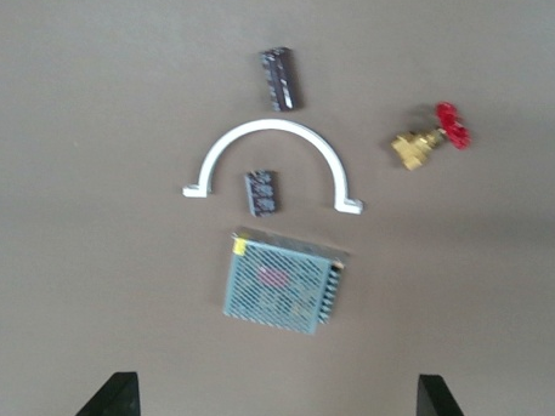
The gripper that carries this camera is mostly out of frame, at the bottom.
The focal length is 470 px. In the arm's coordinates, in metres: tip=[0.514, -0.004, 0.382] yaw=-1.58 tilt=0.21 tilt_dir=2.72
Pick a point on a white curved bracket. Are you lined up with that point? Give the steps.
White curved bracket: pixel (343, 204)
Spot straight below the gripper: (326, 183)
Gap right in the image ≈ 0.019 m
Gap up in the image ≈ -0.019 m
Image right, in the arm's axes = (cos(yaw), sin(yaw)) = (cos(-1.58), sin(-1.58)) = (-0.009, -1.000)
Image up, in the arm's axes = (-sin(yaw), cos(yaw)) = (1.000, -0.009)
Move = gap right × image right + gap up × image up = 0.019 × (-0.009, -1.000) + (-0.019) × (1.000, -0.009) = (-0.019, -0.019) m
Target = tip + move = (0.514, -0.004) + (-0.019, -0.019) = (0.495, -0.023) m
Distance to move = √((-0.019)² + (-0.019)²) = 0.027 m
Lined up (within 0.02 m)? 0.027 ≥ 0.02, so no
